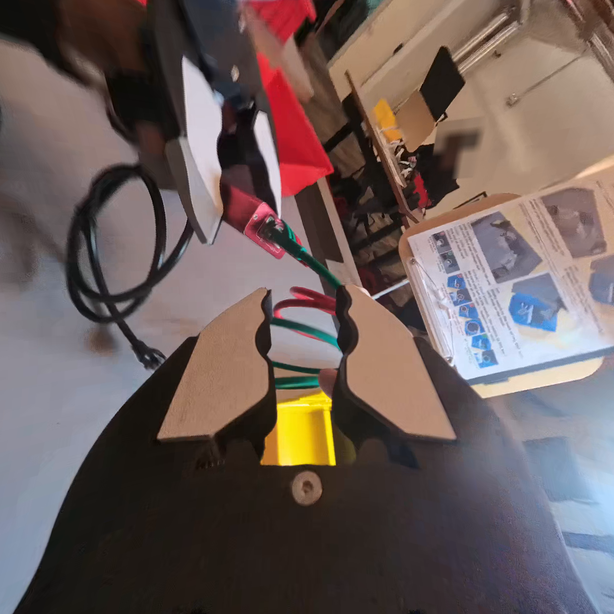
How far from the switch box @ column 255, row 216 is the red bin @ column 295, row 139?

Looks like 0.45m.

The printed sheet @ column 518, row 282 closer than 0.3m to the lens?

nope

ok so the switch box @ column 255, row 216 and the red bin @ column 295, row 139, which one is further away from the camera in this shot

The red bin is the more distant one.

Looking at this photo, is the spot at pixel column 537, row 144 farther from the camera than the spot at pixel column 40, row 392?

yep

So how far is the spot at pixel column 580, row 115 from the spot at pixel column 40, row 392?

Looks like 5.40m.

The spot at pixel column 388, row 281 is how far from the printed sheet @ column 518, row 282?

Roughly 1.82m.

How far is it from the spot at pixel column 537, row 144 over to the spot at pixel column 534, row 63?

Close to 1.15m.

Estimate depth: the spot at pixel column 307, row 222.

It's roughly 0.57m from the lens.

